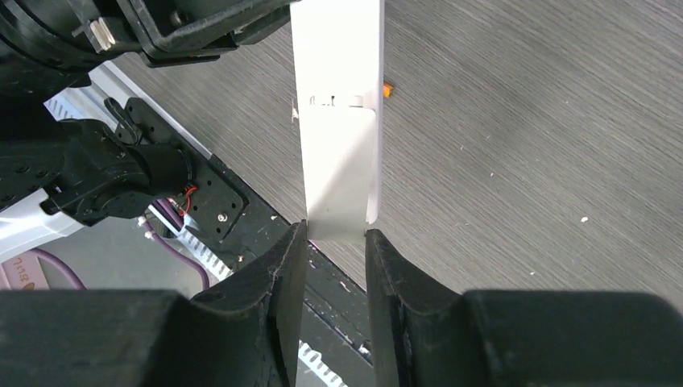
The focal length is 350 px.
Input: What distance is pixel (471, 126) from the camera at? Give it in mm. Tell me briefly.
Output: That's 300 mm.
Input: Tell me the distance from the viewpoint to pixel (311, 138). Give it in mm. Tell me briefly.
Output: Close to 145 mm.
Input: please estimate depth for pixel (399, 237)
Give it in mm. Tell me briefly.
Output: It's roughly 344 mm from the lens.
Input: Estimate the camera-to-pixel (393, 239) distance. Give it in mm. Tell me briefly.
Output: Around 346 mm.
